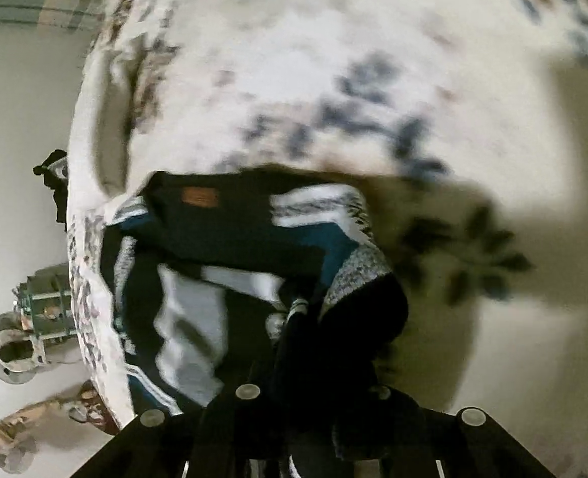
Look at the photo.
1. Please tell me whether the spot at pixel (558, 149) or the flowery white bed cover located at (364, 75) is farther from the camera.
The flowery white bed cover located at (364, 75).
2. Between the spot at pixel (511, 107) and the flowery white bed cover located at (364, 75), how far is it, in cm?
9.2 centimetres.
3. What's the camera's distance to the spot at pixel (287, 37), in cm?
20.5 centimetres.
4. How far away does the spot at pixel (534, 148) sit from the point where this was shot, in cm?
11.6 centimetres.
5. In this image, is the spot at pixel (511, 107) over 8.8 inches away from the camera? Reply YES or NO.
NO.
